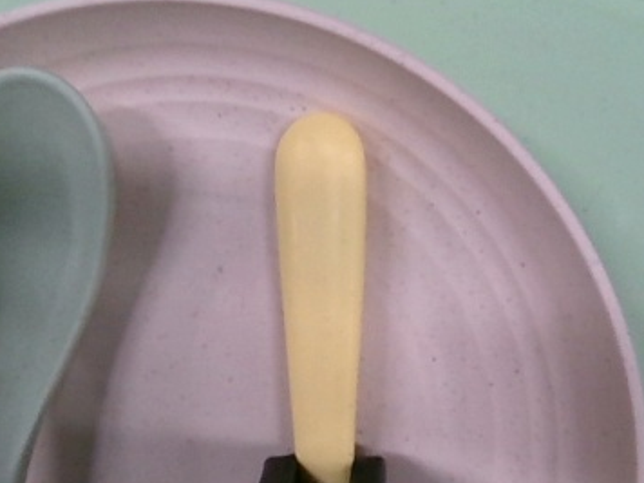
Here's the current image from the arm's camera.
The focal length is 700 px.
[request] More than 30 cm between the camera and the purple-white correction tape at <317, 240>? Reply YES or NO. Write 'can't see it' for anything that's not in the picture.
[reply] can't see it
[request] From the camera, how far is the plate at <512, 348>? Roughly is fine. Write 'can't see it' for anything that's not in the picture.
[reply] 16 cm
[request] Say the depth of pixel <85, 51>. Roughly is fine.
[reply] 15 cm
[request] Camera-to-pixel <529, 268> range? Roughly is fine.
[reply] 15 cm
